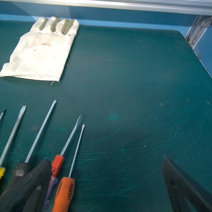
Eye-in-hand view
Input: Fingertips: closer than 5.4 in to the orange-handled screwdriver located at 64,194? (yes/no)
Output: yes
